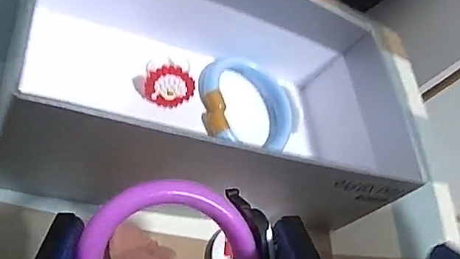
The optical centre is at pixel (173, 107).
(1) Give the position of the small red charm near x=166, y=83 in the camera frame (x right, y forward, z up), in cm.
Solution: (-0.4, 20.5, 1.5)
